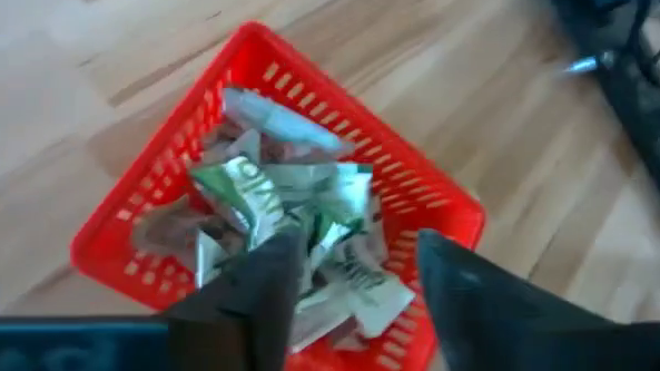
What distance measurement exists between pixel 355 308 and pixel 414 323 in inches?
1.27

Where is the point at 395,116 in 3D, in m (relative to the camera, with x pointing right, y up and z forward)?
(0.046, 0.048, 0.251)

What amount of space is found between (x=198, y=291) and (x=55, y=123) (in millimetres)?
150

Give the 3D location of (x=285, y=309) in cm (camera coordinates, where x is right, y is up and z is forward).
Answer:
(-1.0, -2.9, 8.4)

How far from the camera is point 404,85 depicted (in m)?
0.258

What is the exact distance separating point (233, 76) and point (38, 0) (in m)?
0.101

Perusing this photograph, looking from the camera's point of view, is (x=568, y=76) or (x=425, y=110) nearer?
(x=425, y=110)

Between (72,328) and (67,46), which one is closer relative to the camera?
(72,328)

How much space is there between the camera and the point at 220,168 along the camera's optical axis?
0.456ft

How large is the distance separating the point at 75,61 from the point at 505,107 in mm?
302

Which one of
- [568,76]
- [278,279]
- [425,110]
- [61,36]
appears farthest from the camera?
[568,76]

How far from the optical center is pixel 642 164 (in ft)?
1.297

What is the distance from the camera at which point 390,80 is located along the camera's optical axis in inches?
9.94

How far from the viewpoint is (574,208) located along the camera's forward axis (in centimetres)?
33.2

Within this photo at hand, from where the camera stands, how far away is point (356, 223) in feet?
0.548

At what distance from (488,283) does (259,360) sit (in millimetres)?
46

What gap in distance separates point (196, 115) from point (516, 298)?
0.415 feet

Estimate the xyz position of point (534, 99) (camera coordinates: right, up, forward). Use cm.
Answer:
(18.5, 7.7, 32.3)

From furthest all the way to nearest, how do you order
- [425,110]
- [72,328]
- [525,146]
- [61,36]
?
[525,146] > [425,110] > [61,36] > [72,328]

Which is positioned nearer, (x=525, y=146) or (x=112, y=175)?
(x=112, y=175)

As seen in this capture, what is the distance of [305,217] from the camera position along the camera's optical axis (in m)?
0.158

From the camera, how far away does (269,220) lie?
0.470 feet

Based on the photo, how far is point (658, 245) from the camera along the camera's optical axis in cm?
39.4
